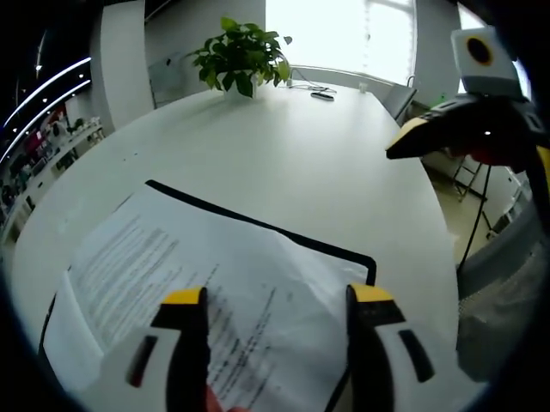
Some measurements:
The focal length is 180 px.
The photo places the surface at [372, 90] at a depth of 59 in.
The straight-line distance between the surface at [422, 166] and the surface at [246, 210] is 14 in.
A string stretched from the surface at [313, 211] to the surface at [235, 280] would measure 4 in.
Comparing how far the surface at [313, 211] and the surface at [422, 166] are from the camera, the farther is the surface at [422, 166].
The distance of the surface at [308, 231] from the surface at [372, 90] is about 84 in.
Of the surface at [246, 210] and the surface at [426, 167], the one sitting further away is the surface at [426, 167].
